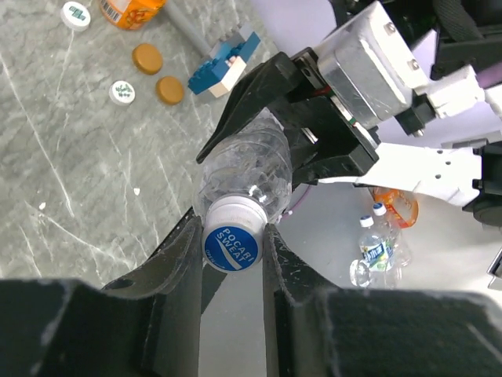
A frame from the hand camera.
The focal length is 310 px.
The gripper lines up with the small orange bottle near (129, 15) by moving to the left.
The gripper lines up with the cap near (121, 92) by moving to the left.
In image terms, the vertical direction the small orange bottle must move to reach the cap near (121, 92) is down.
